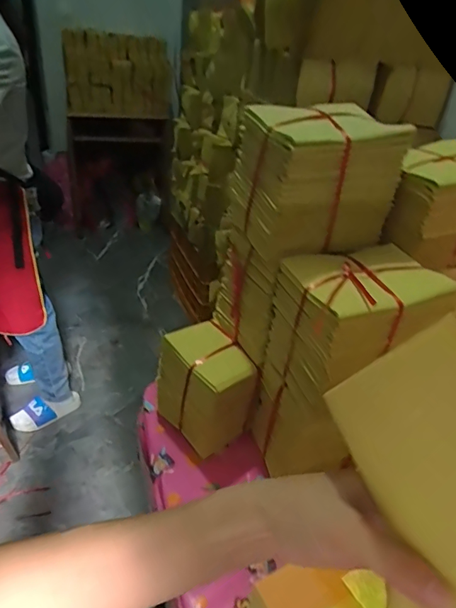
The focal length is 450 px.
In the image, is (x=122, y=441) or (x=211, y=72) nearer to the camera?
(x=122, y=441)

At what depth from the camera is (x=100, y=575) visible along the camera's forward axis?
0.943 ft

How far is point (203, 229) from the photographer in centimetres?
191.5

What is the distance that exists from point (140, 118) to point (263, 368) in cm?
246.8

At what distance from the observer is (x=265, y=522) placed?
0.917 ft

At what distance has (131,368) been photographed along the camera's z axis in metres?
1.821

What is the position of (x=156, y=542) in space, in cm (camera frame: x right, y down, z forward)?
(-4.5, 15.1, 28.8)

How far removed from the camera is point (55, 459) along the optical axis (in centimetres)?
148.0

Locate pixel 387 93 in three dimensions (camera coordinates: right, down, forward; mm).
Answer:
(432, -570, 1230)

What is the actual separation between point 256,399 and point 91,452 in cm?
108.5

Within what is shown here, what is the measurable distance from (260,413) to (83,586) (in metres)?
0.394

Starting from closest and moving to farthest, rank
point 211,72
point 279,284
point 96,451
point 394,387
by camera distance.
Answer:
point 394,387
point 279,284
point 96,451
point 211,72

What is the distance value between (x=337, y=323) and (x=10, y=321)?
1.275 m

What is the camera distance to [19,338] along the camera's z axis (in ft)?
4.861

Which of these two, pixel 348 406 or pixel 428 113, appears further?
pixel 428 113

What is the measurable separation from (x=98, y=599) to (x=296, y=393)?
1.049 ft

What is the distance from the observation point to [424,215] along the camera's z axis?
0.522m

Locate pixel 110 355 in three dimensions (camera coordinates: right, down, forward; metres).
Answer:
(-0.504, 0.223, 1.949)

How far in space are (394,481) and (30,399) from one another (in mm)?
1621

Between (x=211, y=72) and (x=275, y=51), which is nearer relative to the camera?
(x=275, y=51)

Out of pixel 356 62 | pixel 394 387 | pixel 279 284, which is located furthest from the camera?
pixel 356 62

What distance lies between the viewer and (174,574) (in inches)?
11.46

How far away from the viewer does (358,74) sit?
47.14 inches
